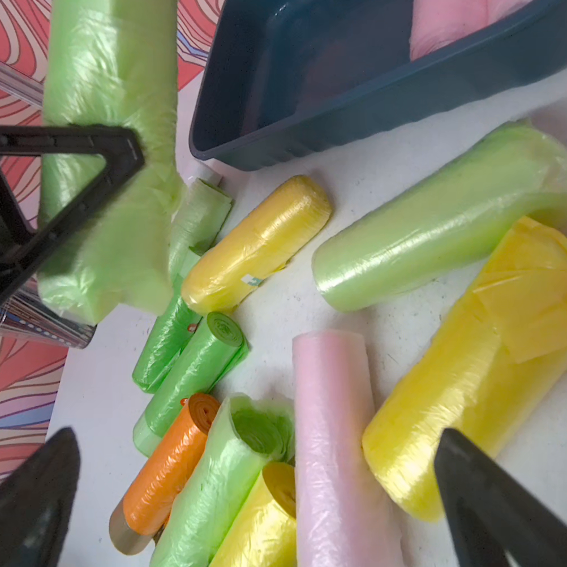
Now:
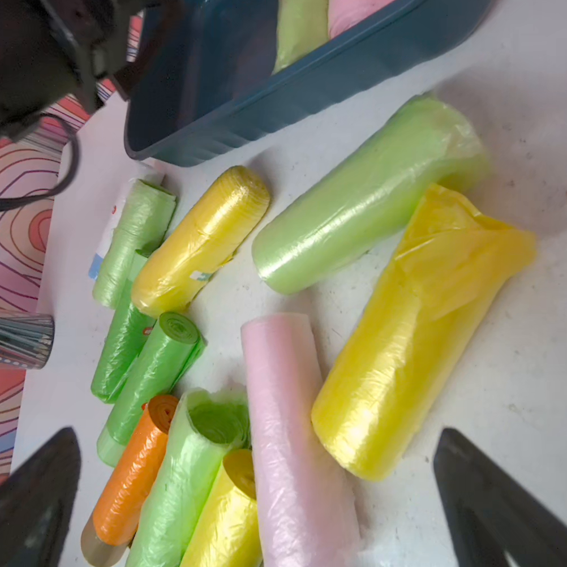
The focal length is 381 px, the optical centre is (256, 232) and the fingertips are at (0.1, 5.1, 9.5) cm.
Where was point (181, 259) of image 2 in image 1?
[235, 261]
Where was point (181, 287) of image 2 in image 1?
[231, 288]
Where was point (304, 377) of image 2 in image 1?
[356, 400]
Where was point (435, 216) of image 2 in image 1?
[524, 251]
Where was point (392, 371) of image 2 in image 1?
[460, 410]
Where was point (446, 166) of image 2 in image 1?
[540, 199]
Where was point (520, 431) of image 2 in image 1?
out of view
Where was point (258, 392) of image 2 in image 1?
[307, 408]
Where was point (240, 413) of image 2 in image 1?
[281, 425]
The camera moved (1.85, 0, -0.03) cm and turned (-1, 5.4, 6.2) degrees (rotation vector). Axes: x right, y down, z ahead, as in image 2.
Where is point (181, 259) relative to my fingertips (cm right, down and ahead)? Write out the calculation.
In image 1: (235, 261)
Lens distortion: small
Corrected for the turn = (235, 261) rotated by (1, -5.4, -6.2) degrees = (202, 259)
Disparity in x = 202 − 181 = 21 px
Pixels from centre = 202 − 256 = -54 px
Depth = (focal length × move right − pixels from centre × move ahead) ÷ disparity = (381 × 1.85 − (-54) × (-0.03)) ÷ 21 = (704.85 − 1.62) ÷ 21 = 703.23 ÷ 21 = 33.5 cm
Right of the camera ≈ -6.6 cm
Down from the camera ≈ 2.2 cm
Offset = (right, down, depth) − fingertips = (-6.6, 2.2, 33.5) − (0.1, 5.1, 9.5) = (-6.7, -2.9, 24.0) cm
Between the fingers? no
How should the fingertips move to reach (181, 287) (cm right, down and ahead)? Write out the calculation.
In image 1: (231, 288)
Lens distortion: small
Corrected for the turn = (231, 288) rotated by (1, -5.4, -6.2) degrees = (201, 286)
Disparity in x = 201 − 181 = 20 px
Pixels from centre = 201 − 256 = -55 px
Depth = (focal length × move right − pixels from centre × move ahead) ÷ disparity = (381 × 1.85 − (-55) × (-0.03)) ÷ 20 = (704.85 − 1.65) ÷ 20 = 703.2 ÷ 20 = 35.2 cm
Right of the camera ≈ -6.9 cm
Down from the camera ≈ 4.7 cm
Offset = (right, down, depth) − fingertips = (-6.9, 4.7, 35.2) − (0.1, 5.1, 9.5) = (-7.0, -0.4, 25.7) cm
Between the fingers? no
